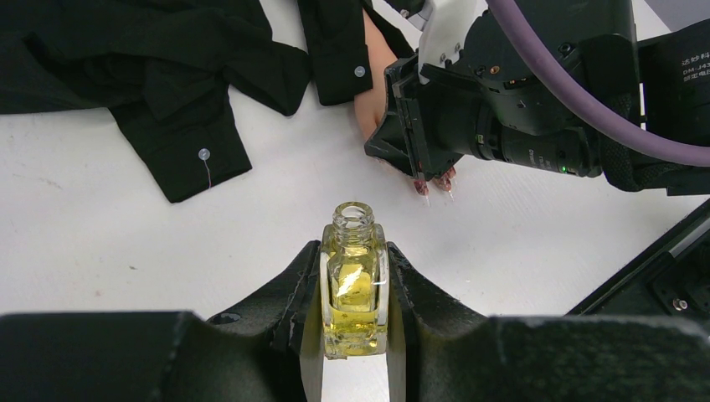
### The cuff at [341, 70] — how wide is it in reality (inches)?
Roughly 2.4 inches.

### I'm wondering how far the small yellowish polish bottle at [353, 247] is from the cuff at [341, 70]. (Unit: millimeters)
About 329 millimeters, straight-line.

